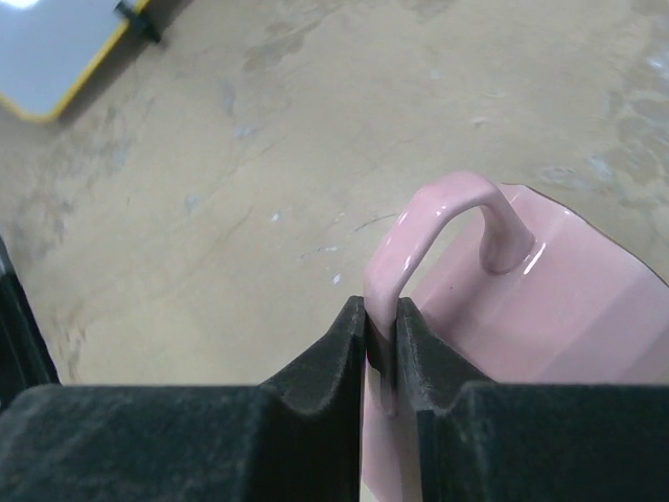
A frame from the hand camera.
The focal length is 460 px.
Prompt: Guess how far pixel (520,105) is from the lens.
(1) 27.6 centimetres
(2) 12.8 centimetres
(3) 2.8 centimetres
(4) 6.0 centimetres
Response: 1

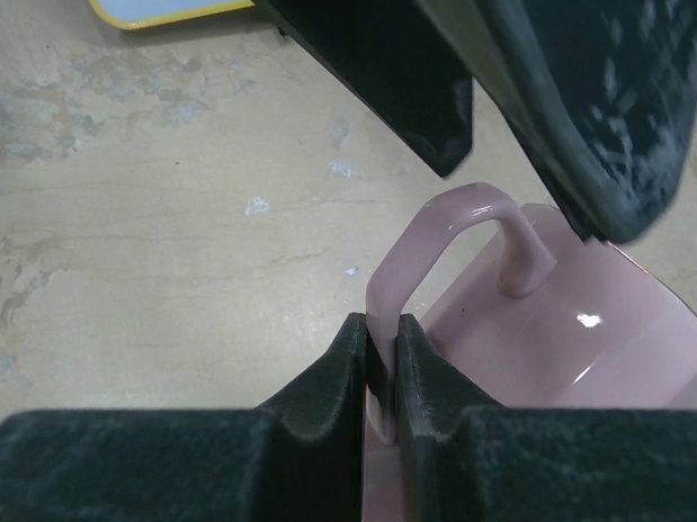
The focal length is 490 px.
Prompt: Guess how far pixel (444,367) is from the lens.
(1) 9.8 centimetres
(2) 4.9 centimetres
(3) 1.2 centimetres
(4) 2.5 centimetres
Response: 1

